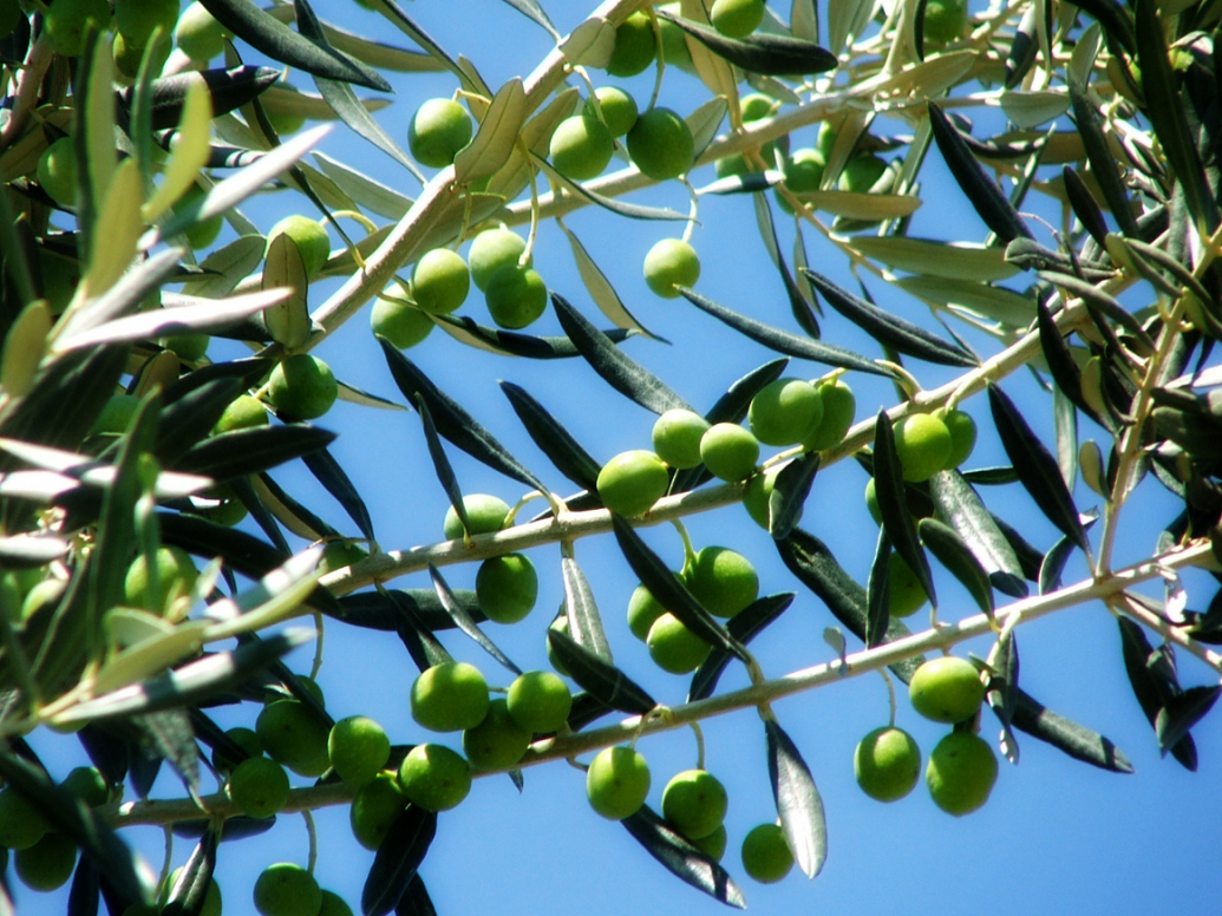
> how long is the dark green leaf near (788,339)
I need it in cm.
5.7 centimetres
> How wide does the hand have to open to take the unripe olive near (961,772) (cm)?
1.7 centimetres
> How far is the dark green leaf near (788,339) from the unripe olive near (961,772) (cm)?
11.6 centimetres
> In this picture, how far from the camera is the unripe olive near (961,772) (cm)?
47.2 centimetres
